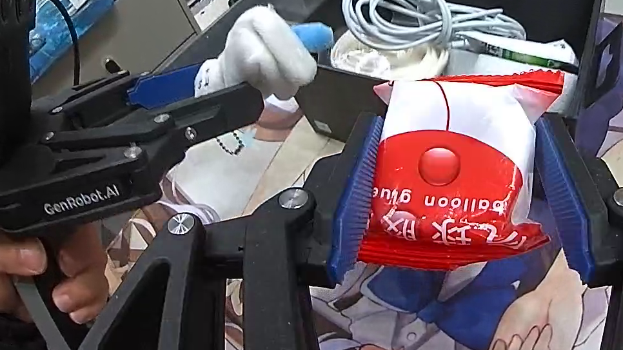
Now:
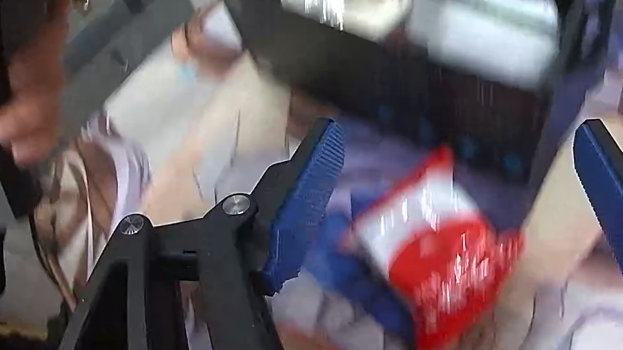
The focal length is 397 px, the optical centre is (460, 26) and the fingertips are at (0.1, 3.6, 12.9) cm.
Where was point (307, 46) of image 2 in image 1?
[363, 105]
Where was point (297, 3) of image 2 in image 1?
[348, 69]
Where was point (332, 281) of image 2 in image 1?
[405, 304]
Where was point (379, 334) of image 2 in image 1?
[450, 346]
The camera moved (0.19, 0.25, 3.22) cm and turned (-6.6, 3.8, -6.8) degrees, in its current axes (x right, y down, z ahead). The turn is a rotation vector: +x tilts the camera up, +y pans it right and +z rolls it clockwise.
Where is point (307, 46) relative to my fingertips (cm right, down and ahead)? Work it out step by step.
In image 1: (363, 105)
Lens distortion: too large to triangulate
Estimated depth ≈ 17.2 cm
Right of the camera ≈ -7.0 cm
Down from the camera ≈ 0.9 cm
From the fingertips = (right, down, depth) - fingertips = (-7.0, 0.9, 17.2) - (0.1, 3.6, 12.9) = (-7.1, -2.7, 4.3) cm
If I closed now, would that point be between the fingertips? no
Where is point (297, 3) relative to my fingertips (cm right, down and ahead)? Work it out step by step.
In image 1: (348, 69)
Lens distortion: too large to triangulate
Estimated depth ≈ 20.6 cm
Right of the camera ≈ -9.0 cm
Down from the camera ≈ -1.3 cm
From the fingertips = (right, down, depth) - fingertips = (-9.0, -1.3, 20.6) - (0.1, 3.6, 12.9) = (-9.1, -4.9, 7.7) cm
If I closed now, would that point be between the fingertips? no
